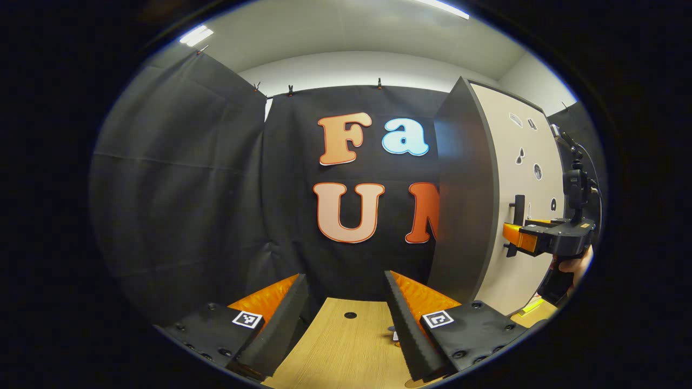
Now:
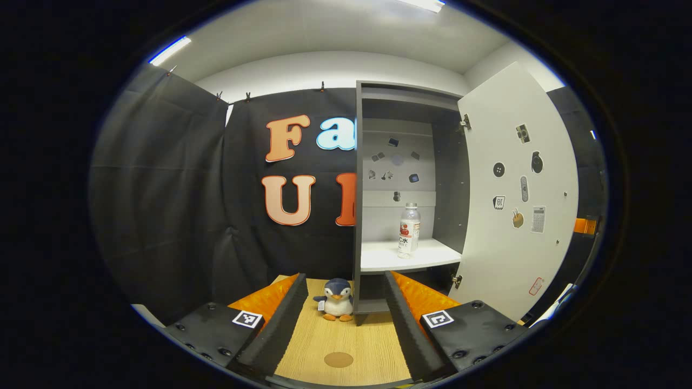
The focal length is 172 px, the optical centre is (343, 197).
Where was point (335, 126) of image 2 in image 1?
[402, 128]
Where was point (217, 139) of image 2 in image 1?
[255, 135]
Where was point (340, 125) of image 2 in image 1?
[407, 127]
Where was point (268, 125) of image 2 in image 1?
[320, 122]
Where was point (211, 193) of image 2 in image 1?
[246, 199]
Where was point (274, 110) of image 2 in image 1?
[326, 106]
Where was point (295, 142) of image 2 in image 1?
[356, 144]
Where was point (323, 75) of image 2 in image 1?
[372, 74]
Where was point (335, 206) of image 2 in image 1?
[407, 220]
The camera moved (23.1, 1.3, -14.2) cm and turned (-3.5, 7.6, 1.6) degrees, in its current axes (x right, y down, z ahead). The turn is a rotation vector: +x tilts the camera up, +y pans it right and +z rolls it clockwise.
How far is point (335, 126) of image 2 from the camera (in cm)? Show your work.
Match in image 1: (402, 128)
Lens distortion: too large to triangulate
Depth by eye ≈ 94.9 cm
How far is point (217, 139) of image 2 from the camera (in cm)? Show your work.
Match in image 1: (255, 135)
Lens distortion: too large to triangulate
Depth by eye ≈ 84.6 cm
